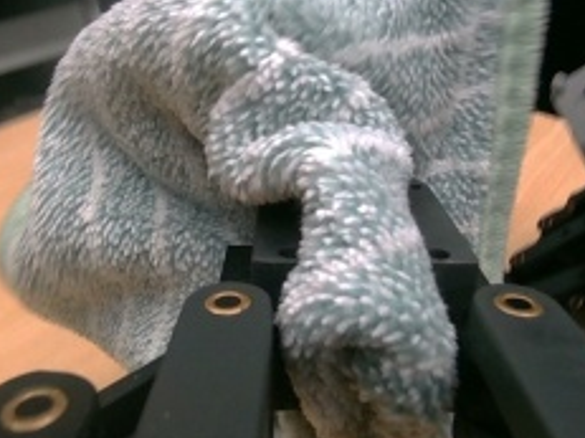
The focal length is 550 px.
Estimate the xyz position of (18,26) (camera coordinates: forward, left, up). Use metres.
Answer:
(1.693, 0.867, 0.610)

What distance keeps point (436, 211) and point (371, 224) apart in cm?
2.3

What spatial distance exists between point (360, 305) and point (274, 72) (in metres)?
0.04

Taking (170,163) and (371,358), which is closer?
(371,358)

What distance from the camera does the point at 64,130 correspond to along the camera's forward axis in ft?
0.38

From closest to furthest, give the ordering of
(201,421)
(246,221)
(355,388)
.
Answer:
1. (201,421)
2. (355,388)
3. (246,221)

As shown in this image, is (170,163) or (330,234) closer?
(330,234)

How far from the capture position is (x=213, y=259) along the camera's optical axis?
10.9 centimetres

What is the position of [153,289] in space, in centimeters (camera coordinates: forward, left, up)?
(11.4, 2.9, -1.4)

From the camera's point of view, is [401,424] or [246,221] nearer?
[401,424]

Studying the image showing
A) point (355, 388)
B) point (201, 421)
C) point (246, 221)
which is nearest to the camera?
point (201, 421)

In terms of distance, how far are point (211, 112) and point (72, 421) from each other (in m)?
0.06

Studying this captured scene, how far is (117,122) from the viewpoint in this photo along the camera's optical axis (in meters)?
0.11

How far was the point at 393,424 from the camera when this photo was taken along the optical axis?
0.07 metres

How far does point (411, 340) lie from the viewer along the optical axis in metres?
0.07

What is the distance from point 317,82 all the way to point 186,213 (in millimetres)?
40

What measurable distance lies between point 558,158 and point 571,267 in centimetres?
19.9

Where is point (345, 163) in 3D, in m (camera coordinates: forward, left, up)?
(0.084, -0.008, 0.009)

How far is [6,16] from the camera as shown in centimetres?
166.4

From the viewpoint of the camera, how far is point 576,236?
0.23 metres

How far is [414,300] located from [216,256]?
0.05 metres

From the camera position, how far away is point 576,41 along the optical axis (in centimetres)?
103.7

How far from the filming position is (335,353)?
74 mm
